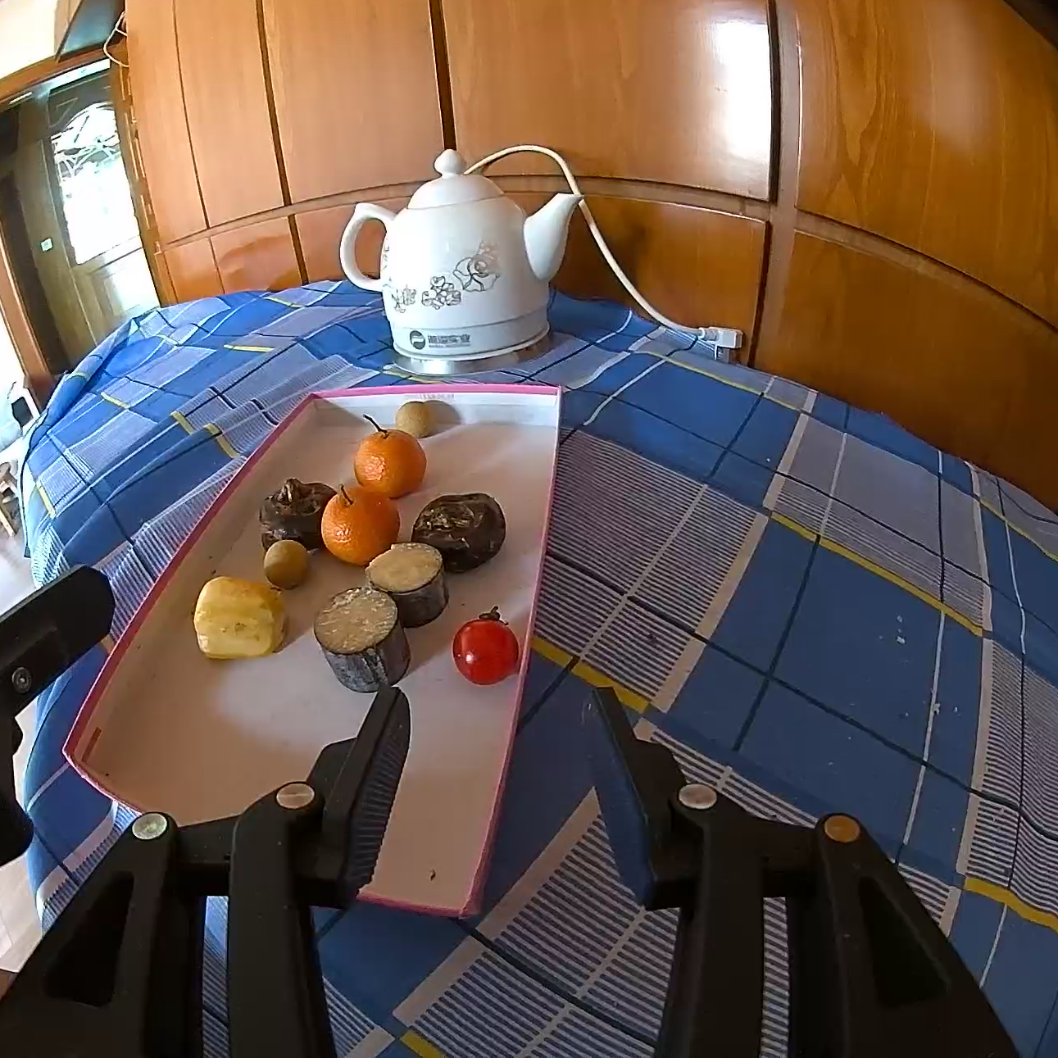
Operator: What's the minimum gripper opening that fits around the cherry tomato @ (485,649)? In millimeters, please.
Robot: 25 mm
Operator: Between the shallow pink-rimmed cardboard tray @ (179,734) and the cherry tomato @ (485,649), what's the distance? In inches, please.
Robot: 5.8 in
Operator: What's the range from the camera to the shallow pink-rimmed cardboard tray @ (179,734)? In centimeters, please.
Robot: 18.7 cm
